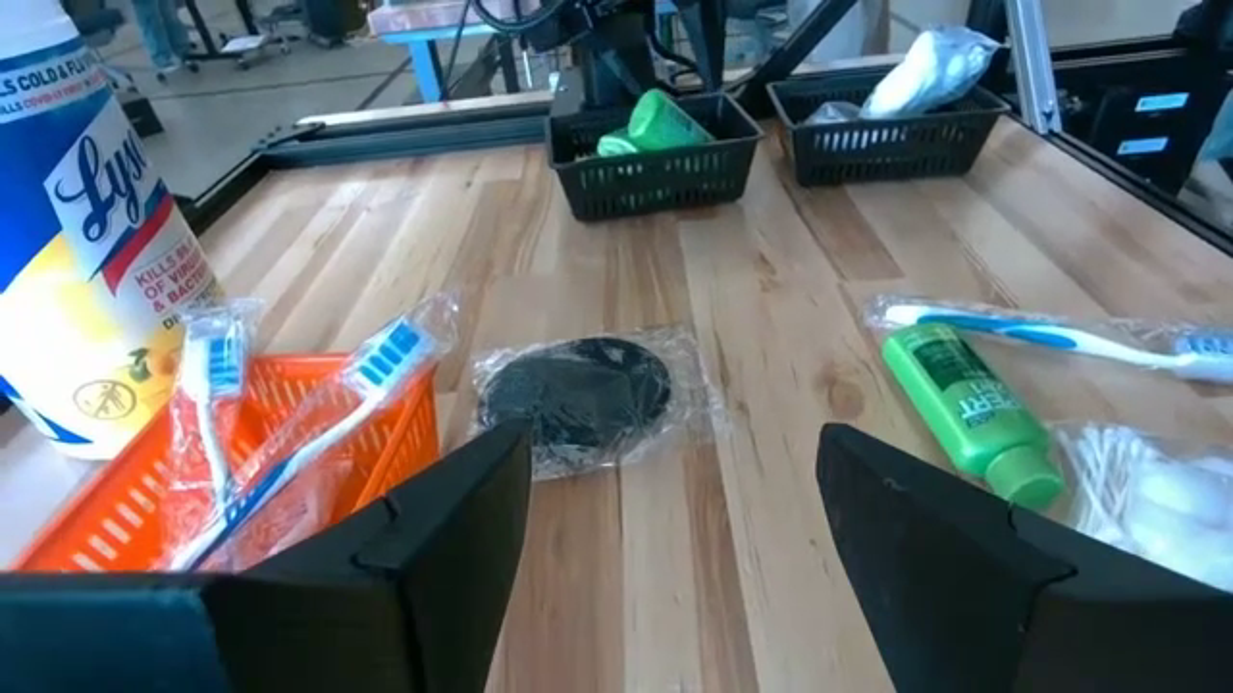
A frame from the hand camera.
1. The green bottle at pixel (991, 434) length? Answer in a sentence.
In real life, the green bottle at pixel (991, 434) is about 0.100 m long.
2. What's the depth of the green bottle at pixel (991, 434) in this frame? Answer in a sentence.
The green bottle at pixel (991, 434) has a depth from the camera of 0.249 m.
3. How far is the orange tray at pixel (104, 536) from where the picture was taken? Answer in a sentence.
In camera coordinates, the orange tray at pixel (104, 536) has a depth of 0.226 m.
